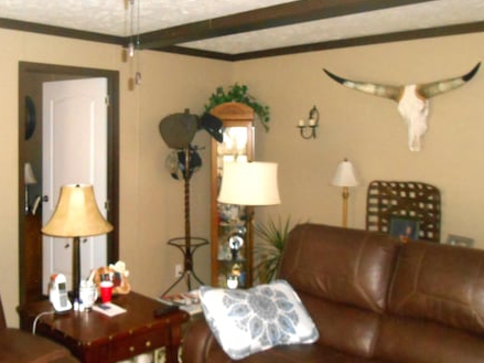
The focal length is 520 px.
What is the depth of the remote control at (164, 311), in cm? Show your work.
Opposite edges: (153, 312), (178, 307)
Real size across the line of sight ≈ 14.3 cm
Size in pixels = √((178 - 153)² + (312 - 307)²) = 25 px
Depth = focal length · real size / size in pixels = 520 · 14.3 / 25 = 297.4 cm
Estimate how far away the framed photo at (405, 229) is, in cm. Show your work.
Opposite edges: (388, 228), (419, 228)
Real size across the line of sight ≈ 24.1 cm
Size in pixels = 419 - 388 = 31 px
Depth = focal length · real size / size in pixels = 520 · 24.1 / 31 = 404.3 cm
